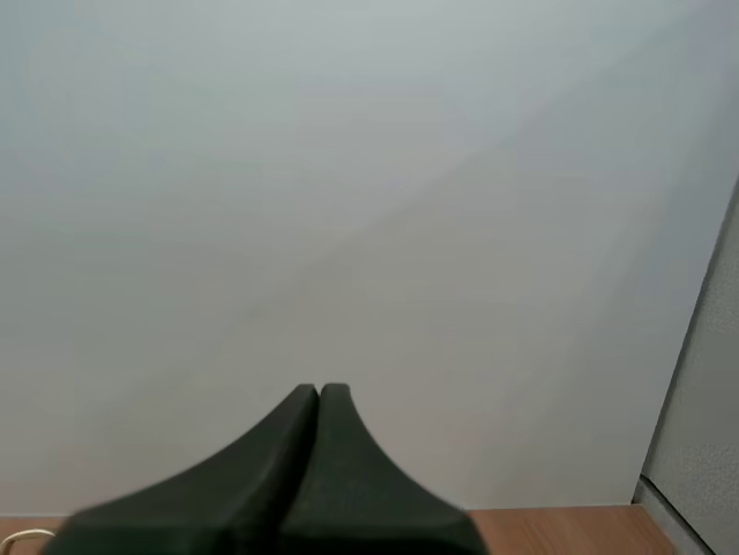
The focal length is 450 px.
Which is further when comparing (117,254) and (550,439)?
(550,439)

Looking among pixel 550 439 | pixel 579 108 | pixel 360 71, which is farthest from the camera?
pixel 550 439

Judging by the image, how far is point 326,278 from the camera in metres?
0.442

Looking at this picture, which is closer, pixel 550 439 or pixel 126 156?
pixel 126 156

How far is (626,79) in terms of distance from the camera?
0.402 m

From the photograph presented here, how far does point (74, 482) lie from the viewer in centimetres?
50.5

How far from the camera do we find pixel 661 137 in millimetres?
422

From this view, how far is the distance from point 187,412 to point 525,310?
38.0 cm

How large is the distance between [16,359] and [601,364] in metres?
0.621

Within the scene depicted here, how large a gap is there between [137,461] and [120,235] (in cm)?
26.5

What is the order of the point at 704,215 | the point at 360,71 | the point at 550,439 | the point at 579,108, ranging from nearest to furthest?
1. the point at 360,71
2. the point at 579,108
3. the point at 704,215
4. the point at 550,439

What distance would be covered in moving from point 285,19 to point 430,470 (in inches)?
19.46

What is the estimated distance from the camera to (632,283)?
0.473m

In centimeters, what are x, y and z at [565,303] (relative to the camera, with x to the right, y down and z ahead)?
(20.5, 2.3, 47.4)

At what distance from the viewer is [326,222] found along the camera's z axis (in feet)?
1.387

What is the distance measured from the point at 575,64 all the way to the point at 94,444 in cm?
62.1

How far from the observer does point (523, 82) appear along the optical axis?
1.297 feet

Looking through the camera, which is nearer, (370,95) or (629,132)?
(370,95)

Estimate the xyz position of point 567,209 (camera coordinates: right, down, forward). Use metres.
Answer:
(0.192, -0.071, 0.439)

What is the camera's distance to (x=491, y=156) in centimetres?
41.5

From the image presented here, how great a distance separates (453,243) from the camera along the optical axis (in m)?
0.441

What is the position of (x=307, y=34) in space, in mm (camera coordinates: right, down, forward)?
(-53, -204, 366)

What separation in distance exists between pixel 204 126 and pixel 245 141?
36 millimetres
